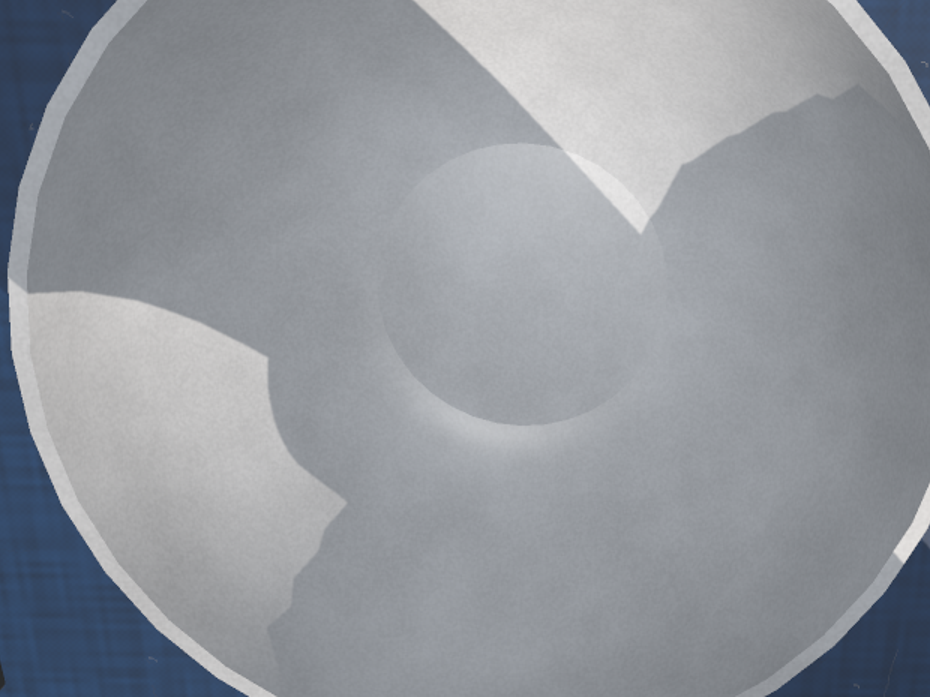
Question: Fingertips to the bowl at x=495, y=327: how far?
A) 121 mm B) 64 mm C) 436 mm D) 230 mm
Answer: A

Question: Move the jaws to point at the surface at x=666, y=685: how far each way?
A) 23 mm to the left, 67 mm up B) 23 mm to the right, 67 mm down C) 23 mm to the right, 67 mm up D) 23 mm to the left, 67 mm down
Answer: B

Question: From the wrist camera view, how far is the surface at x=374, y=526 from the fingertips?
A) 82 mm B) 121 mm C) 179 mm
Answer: B

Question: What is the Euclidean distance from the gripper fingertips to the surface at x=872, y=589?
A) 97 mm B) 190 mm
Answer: A

